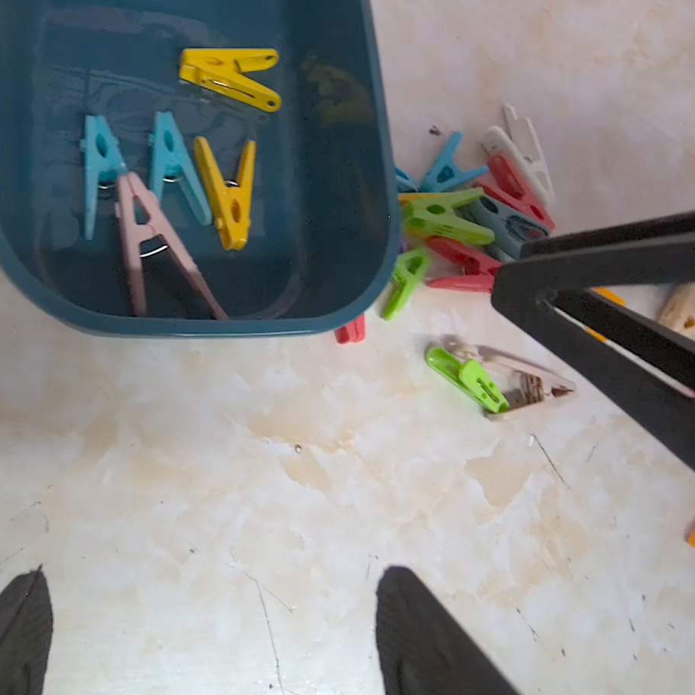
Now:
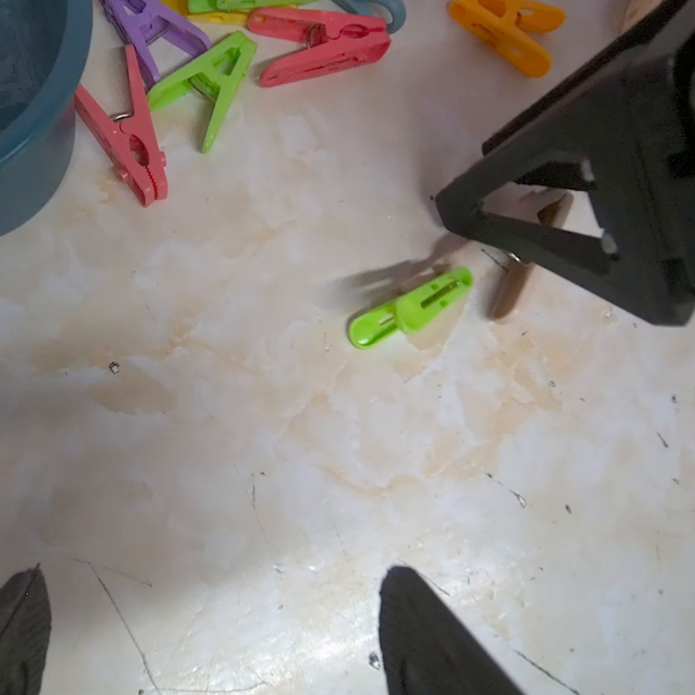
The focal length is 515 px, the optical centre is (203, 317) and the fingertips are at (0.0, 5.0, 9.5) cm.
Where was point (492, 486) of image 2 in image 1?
[518, 619]
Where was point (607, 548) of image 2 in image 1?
[582, 689]
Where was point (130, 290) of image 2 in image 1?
[318, 397]
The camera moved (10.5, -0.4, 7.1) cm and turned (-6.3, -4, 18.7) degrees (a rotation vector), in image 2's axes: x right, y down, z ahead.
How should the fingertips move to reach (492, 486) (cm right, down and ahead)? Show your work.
Same point in image 1: (518, 619)
Lens distortion: small
Without the rotation = (518, 619) rotated by (6.3, 4, -18.7) degrees = (626, 441)
Parallax in x = 626 - 492 = 134 px
Pixels from centre = 626 - 203 = 423 px
Depth = (focal length * move right - pixels from centre * move ahead) / parallax = (515 * 10.5 - 423 * 7.1) / 134 = (5407.5 - 3003.3) / 134 = 2404.2 / 134 = 17.9 cm
Right of the camera ≈ 10.0 cm
Down from the camera ≈ 5.6 cm
Offset = (right, down, depth) - fingertips = (10.0, 5.6, 17.9) - (0.0, 5.0, 9.5) = (10.0, 0.6, 8.4) cm
Would the fingertips close on that exact spot? no
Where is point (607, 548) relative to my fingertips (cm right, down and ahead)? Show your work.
Same point in image 1: (582, 689)
Lens distortion: small
Without the rotation = (582, 689) rotated by (6.3, 4, -18.7) degrees = (709, 487)
Parallax in x = 709 - 607 = 102 px
Pixels from centre = 709 - 203 = 506 px
Depth = (focal length * move right - pixels from centre * move ahead) / parallax = (515 * 10.5 - 506 * 7.1) / 102 = (5407.5 - 3592.6) / 102 = 1814.9 / 102 = 17.8 cm
Right of the camera ≈ 14.0 cm
Down from the camera ≈ 7.5 cm
Offset = (right, down, depth) - fingertips = (14.0, 7.5, 17.8) - (0.0, 5.0, 9.5) = (14.0, 2.5, 8.3) cm
Would the fingertips close on that exact spot? no
